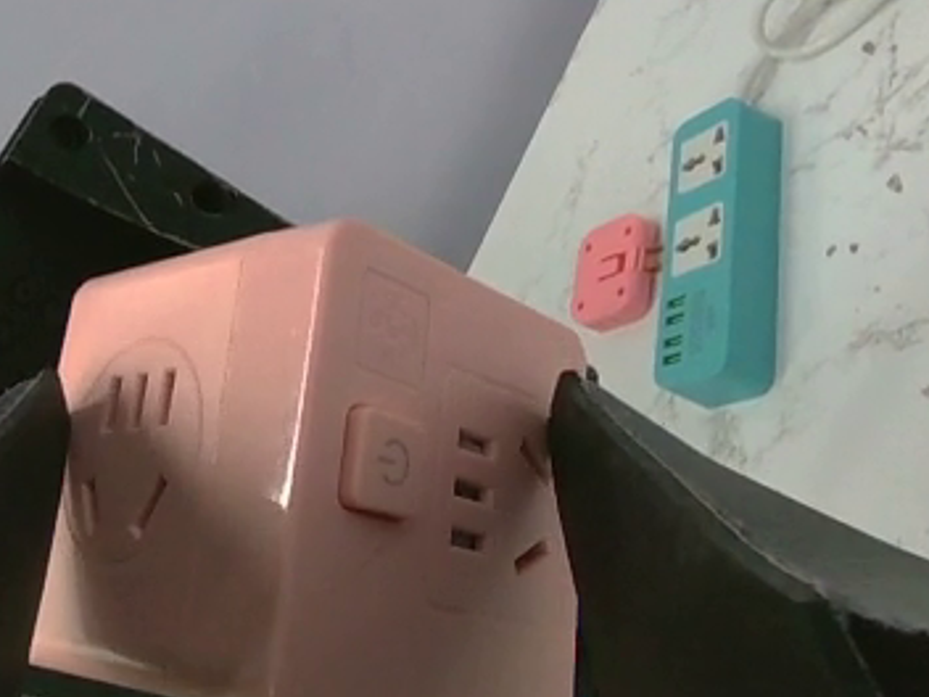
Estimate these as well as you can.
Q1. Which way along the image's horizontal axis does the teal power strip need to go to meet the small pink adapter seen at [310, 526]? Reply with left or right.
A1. Left.

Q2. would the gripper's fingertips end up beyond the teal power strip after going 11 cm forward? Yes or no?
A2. No.

